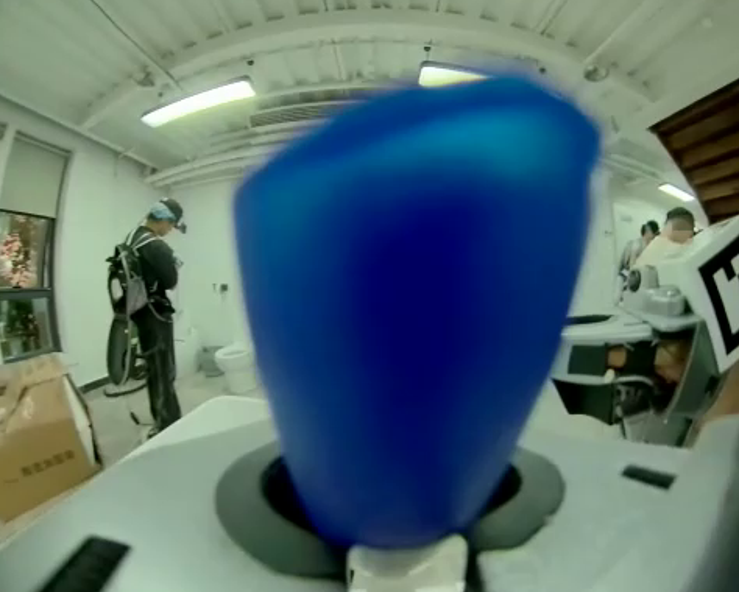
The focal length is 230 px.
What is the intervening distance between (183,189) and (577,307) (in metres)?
5.666

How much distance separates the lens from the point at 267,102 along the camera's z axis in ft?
5.946

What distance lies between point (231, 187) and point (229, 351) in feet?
6.677

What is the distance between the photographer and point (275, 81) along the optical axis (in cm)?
156.4

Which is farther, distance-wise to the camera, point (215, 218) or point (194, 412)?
point (215, 218)

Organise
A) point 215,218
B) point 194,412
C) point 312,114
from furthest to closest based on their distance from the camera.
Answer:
1. point 215,218
2. point 312,114
3. point 194,412

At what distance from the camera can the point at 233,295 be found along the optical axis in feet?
9.024

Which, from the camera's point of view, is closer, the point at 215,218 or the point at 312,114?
the point at 312,114

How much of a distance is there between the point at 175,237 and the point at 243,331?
1750mm

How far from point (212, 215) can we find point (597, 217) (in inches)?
210.56

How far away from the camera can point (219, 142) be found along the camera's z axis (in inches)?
87.59

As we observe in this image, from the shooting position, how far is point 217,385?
7.341 ft

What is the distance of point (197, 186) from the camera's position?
8.768 feet

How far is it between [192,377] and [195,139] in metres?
2.821

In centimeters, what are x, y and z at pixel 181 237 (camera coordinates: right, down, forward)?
(-255.1, -76.5, 271.3)

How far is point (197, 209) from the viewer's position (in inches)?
105.95

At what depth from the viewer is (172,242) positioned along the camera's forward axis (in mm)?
2713

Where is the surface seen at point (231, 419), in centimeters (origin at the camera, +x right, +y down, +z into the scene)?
(-64.4, 57.3, 95.3)

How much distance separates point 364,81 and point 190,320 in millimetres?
3336

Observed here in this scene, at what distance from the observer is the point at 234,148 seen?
89.11 inches

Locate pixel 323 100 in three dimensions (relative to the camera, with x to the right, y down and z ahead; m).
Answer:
(-0.473, -1.858, 1.843)

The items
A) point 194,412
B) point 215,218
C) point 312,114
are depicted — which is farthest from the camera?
point 215,218
